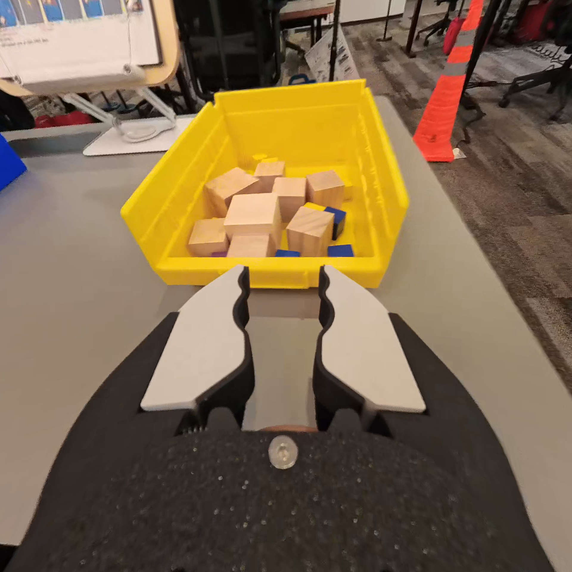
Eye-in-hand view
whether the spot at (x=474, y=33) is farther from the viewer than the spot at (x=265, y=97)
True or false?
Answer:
True.
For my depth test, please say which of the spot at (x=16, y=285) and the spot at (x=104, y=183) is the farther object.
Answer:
The spot at (x=104, y=183).
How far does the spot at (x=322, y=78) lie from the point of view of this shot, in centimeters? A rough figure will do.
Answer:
190 centimetres.
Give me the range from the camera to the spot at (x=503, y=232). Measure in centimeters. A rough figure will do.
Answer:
117 centimetres.
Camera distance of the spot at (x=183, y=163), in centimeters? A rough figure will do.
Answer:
26 centimetres.
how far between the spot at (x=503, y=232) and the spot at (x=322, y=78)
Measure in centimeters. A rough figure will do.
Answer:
174 centimetres.
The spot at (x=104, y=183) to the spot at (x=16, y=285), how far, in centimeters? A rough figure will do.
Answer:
23 centimetres.
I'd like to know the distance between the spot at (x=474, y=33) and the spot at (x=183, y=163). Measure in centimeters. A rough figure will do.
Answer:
184 centimetres.
